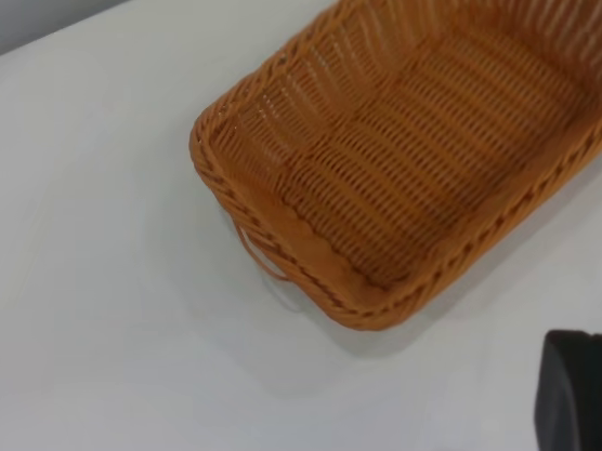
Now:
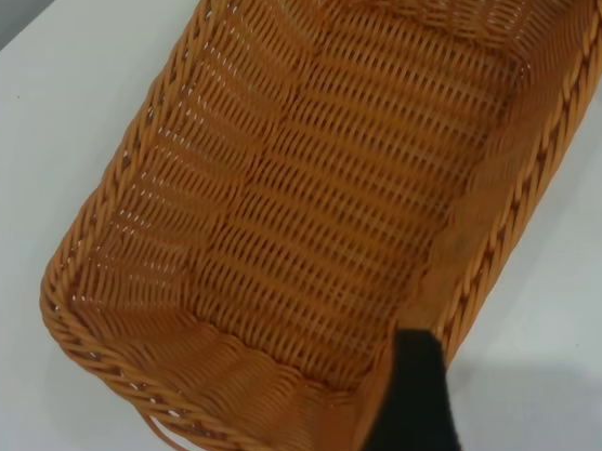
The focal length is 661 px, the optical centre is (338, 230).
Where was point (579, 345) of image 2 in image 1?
[571, 314]
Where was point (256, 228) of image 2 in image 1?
[349, 152]
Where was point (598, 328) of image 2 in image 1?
[590, 305]
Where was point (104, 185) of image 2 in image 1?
[261, 71]
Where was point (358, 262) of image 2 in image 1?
[421, 198]
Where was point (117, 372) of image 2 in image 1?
[231, 195]
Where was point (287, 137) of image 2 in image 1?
[395, 95]
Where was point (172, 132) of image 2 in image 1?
[319, 54]
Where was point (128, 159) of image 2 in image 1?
[283, 60]
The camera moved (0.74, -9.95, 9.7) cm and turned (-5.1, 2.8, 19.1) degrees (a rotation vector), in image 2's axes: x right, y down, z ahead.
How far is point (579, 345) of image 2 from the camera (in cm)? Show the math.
Same point in image 1: (571, 314)
Lens distortion: small
Corrected for the turn = (571, 314) rotated by (5.1, -2.8, -19.1) degrees = (540, 181)
Disparity in y = 181 − 345 = -164 px
Pixels from centre = 181 − 230 = -49 px
Depth = (focal length × move down − pixels from centre × move ahead) ÷ disparity = (661 × (-9.95) − (-49) × 9.7) ÷ (-164) = (-6576.95 − (-475.3)) ÷ (-164) = -6101.65 ÷ (-164) = 37.2 cm
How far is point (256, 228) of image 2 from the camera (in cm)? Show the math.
Same point in image 1: (349, 152)
Lens distortion: small
Corrected for the turn = (349, 152) rotated by (5.1, -2.8, -19.1) degrees = (281, 99)
Disparity in y = 99 − 228 = -129 px
Pixels from centre = 99 − 230 = -131 px
Depth = (focal length × move down − pixels from centre × move ahead) ÷ disparity = (661 × (-9.95) − (-131) × 9.7) ÷ (-129) = (-6576.95 − (-1270.7)) ÷ (-129) = -5306.25 ÷ (-129) = 41.1 cm
